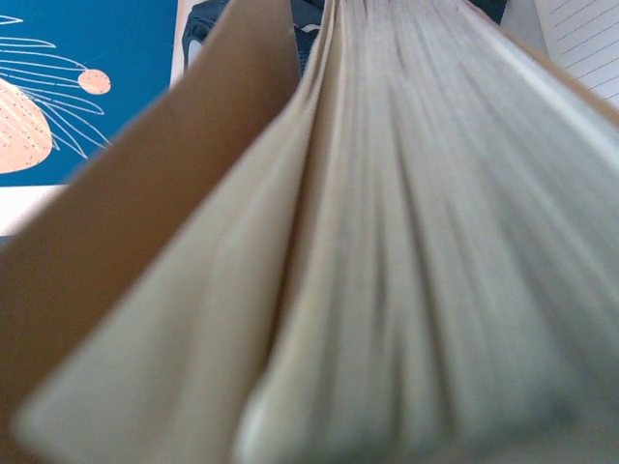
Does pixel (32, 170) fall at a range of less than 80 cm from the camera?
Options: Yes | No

Yes

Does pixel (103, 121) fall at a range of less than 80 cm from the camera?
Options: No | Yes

Yes

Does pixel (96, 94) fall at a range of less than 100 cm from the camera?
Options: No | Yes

Yes

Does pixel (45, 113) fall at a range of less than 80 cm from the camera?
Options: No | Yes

Yes

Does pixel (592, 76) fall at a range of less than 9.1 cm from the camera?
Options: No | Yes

No

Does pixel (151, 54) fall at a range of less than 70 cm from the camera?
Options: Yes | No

Yes

